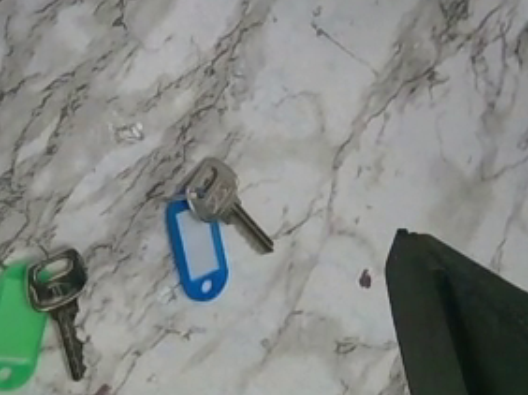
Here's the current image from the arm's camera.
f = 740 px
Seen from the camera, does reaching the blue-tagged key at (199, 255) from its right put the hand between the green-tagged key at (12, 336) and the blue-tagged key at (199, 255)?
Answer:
no
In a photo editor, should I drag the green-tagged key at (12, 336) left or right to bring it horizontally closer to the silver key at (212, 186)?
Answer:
right
